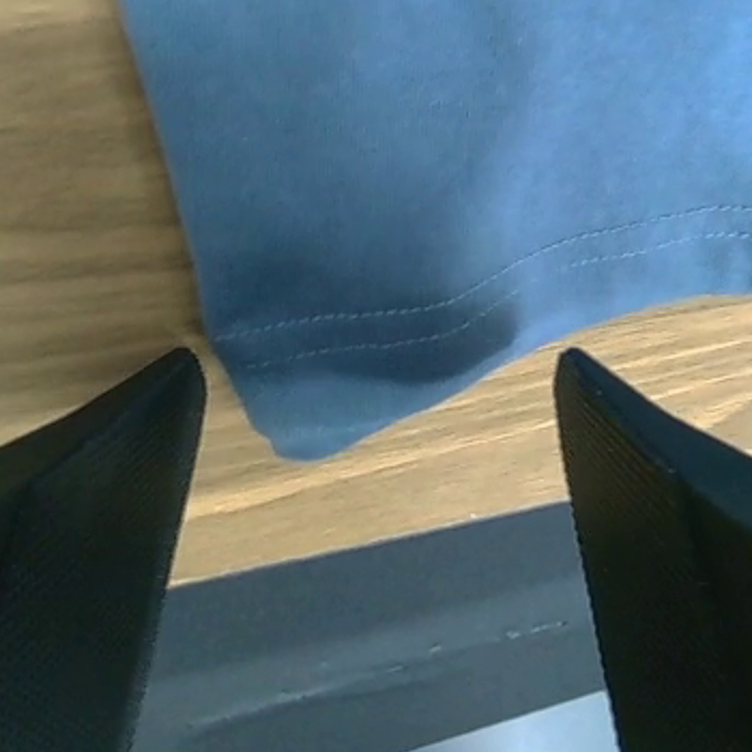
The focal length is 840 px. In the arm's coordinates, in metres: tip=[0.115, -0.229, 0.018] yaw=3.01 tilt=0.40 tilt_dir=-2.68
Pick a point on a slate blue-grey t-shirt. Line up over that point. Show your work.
Slate blue-grey t-shirt: at (533, 39)
Where the gripper would land: (360, 328)
Offset right in the picture ≈ 0.032 m
Offset up in the picture ≈ 0.051 m
Picture right, in the arm's axes = (cos(yaw), sin(yaw)) = (cos(3.01), sin(3.01)) = (-0.991, 0.131)
Picture up, in the arm's axes = (-sin(yaw), cos(yaw)) = (-0.131, -0.991)
Move = offset right · picture right + offset up · picture up = 0.032 · (-0.991, 0.131) + 0.051 · (-0.131, -0.991) = (-0.038, -0.046) m
Goal = tip + move = (0.115, -0.229) + (-0.038, -0.046) = (0.077, -0.275) m
Length of the move = √((-0.038)² + (-0.046)²) = 0.060 m
Lined up to begin with (within 0.02 m)? 0.060 ≥ 0.02, so no
